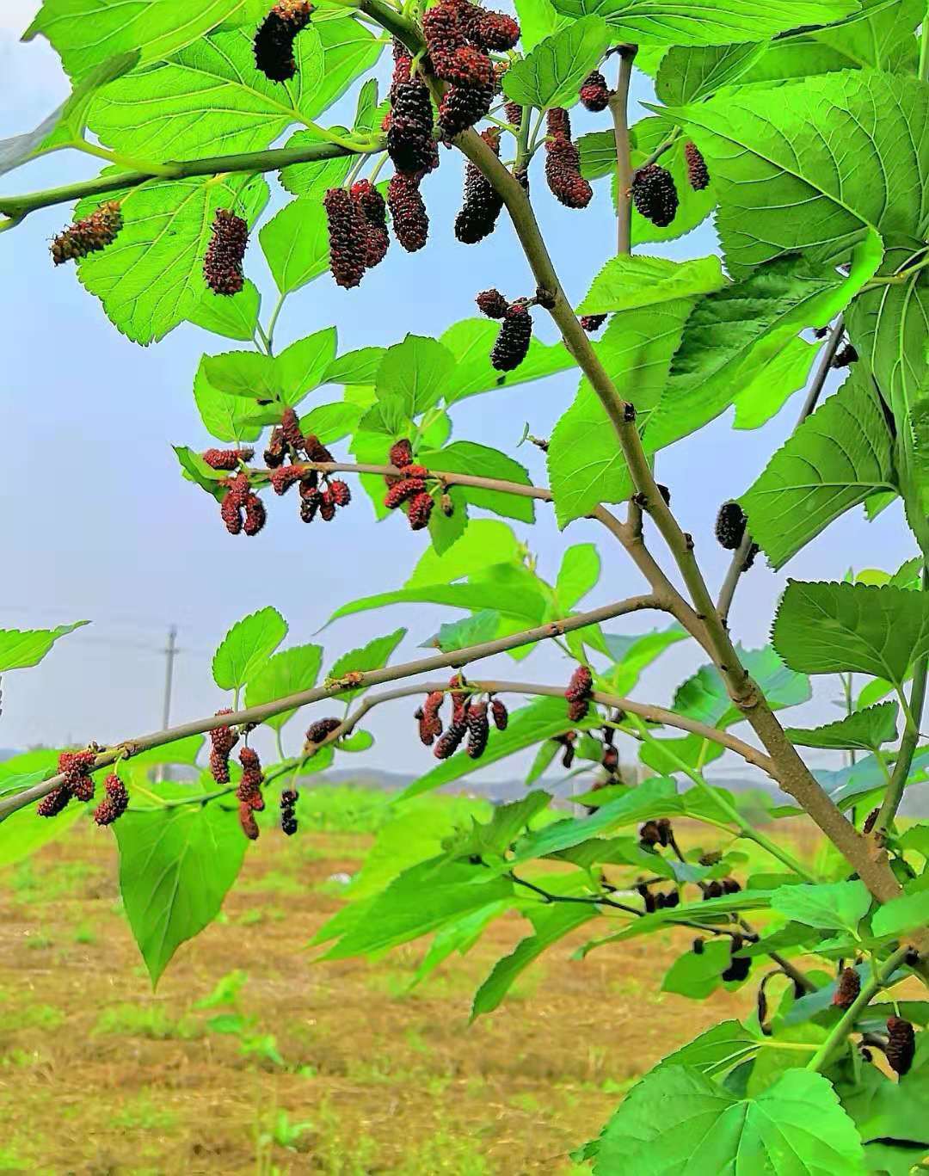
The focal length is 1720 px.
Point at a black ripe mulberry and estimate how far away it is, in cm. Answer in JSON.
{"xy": [479, 200], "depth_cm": 44.7}
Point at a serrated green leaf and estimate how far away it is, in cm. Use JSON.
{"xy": [821, 471], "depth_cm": 55.3}
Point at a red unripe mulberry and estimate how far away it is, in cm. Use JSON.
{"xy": [345, 237], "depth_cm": 47.7}
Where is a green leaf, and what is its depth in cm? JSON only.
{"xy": [809, 169], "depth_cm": 45.1}
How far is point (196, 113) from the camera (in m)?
0.473
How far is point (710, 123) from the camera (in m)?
0.440
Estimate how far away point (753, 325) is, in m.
0.442
